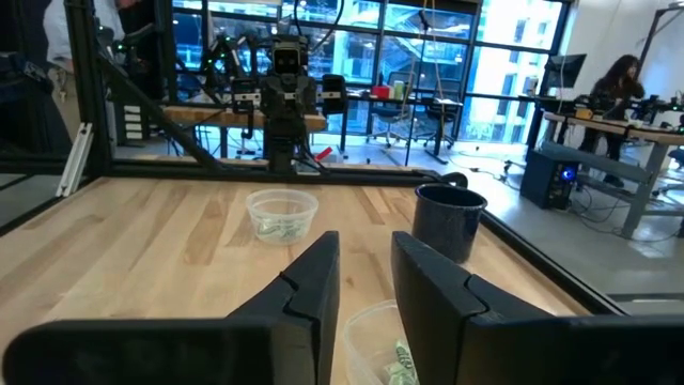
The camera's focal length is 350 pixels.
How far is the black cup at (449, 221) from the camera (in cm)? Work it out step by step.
Actual size ≈ 8.4 cm
Edge pixels: (416, 210), (475, 230)
Apparent size = √((475 − 416)² + (230 − 210)²) = 62 px
Depth = focal length × actual size / apparent size = 350 × 8.4 / 62 = 47.4 cm
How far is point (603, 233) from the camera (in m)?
2.913
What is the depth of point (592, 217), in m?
3.171
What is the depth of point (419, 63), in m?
4.276
